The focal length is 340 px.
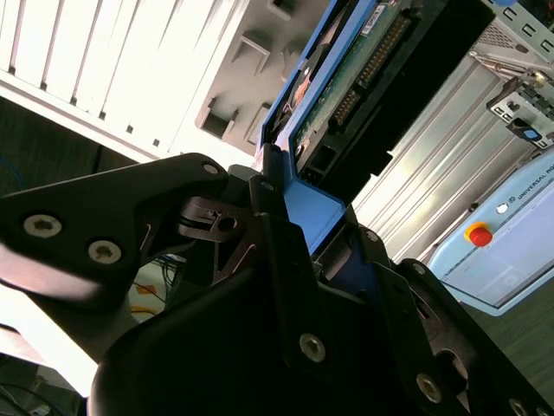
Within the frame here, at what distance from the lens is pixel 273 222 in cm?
9.7

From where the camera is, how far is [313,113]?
15.6cm

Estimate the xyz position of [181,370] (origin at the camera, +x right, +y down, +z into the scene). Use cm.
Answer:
(-1.6, 2.8, 5.8)

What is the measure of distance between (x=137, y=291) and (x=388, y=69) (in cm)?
166.5

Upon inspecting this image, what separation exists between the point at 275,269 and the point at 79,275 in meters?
0.04

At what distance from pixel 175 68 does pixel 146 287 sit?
1.32m

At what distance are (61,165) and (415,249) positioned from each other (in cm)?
142.7

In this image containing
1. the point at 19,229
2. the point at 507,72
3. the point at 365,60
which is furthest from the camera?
the point at 507,72

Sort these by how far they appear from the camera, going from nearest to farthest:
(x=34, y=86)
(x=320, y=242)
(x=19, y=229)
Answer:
(x=19, y=229)
(x=320, y=242)
(x=34, y=86)

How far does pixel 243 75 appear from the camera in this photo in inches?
17.18

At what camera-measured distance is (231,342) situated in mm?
67

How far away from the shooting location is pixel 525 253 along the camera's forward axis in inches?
21.92

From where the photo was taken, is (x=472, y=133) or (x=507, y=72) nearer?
(x=507, y=72)

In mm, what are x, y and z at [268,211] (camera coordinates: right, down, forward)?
(-2, 2, 106)

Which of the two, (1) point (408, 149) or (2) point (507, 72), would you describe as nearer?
(2) point (507, 72)

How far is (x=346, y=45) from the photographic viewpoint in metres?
0.15

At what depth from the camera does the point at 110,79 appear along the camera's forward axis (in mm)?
449

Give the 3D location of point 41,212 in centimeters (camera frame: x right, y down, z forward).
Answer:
(-4.8, 0.1, 7.0)

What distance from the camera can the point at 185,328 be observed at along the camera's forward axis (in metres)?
0.07

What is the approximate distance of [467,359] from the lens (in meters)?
0.10

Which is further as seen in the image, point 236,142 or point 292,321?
point 236,142

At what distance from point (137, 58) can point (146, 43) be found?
0.076 ft

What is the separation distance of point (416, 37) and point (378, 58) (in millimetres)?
13
